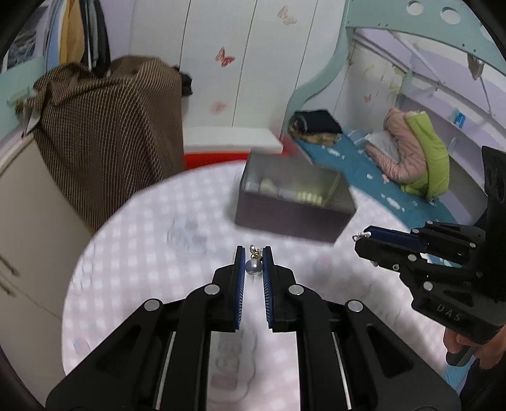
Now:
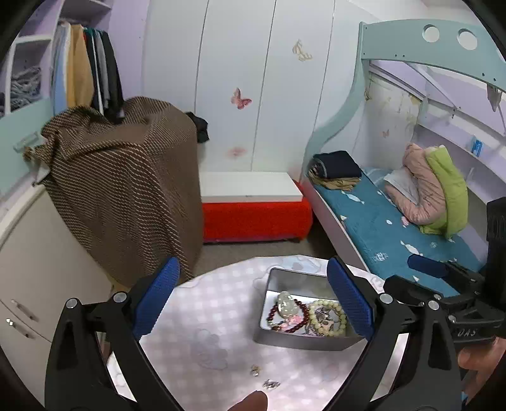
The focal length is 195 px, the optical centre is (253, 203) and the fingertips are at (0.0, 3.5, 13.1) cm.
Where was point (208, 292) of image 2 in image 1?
[190, 185]
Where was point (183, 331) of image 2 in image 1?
[162, 219]
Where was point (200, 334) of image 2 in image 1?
[179, 222]
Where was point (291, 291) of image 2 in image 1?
[273, 180]
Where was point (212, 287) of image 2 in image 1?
[194, 181]
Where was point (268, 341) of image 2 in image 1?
[250, 220]
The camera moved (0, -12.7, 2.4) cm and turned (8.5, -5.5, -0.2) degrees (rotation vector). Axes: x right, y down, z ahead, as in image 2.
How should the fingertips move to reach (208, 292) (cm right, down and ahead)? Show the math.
Match in image 1: (190, 185)
Lens distortion: too large to triangulate
Depth ≈ 28.2 cm
Right of the camera ≈ -7.2 cm
Down from the camera ≈ 14.2 cm
From the fingertips = (right, down, depth) - fingertips = (-7.2, 14.2, 28.2) - (0.0, 3.5, 13.1) = (-7.2, 10.7, 15.1) cm
Between the fingers? no
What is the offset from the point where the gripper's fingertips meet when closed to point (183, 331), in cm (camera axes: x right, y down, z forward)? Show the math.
Match in image 1: (162, 219)
Lens distortion: too large to triangulate
Depth ≈ 22.1 cm
Right of the camera ≈ -10.0 cm
Down from the camera ≈ 18.3 cm
From the fingertips = (right, down, depth) - fingertips = (-10.0, 18.3, 22.1) - (0.0, 3.5, 13.1) = (-10.0, 14.8, 9.0) cm
Between the fingers? no
